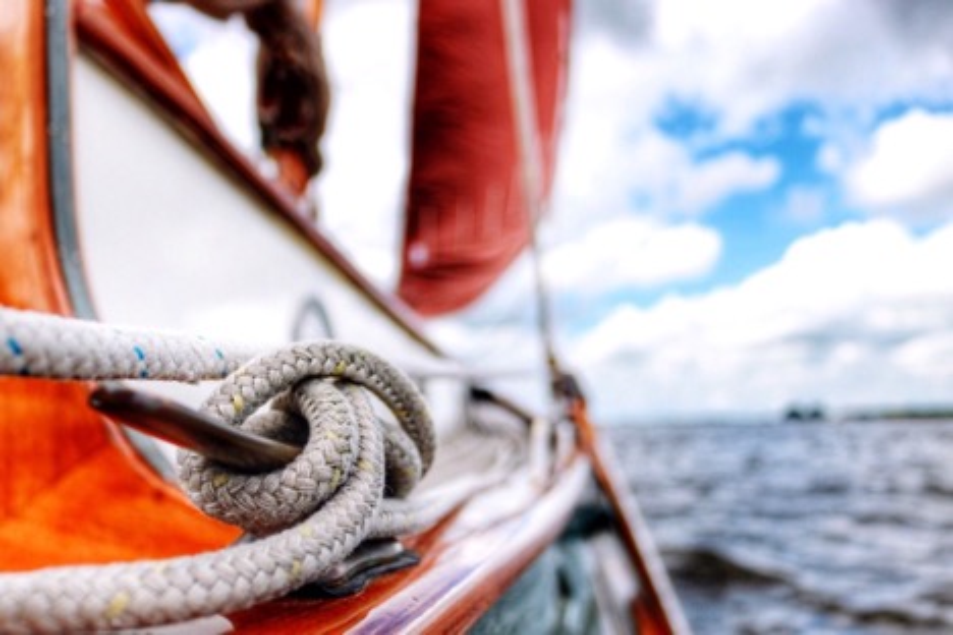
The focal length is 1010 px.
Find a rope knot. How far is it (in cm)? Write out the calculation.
Location: (322, 436)
Edge pixels: (182, 481), (422, 399)
Size in the image = sqrt((422 - 182)^2 + (481 - 399)^2) = 254 px
Actual size: about 8.0 cm
Distance from the camera = focal length * actual size / size in the image = 1010 * 8.0 / 254 = 31.8 cm
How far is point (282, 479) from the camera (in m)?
0.302
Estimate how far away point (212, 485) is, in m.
0.304
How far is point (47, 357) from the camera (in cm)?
24.4
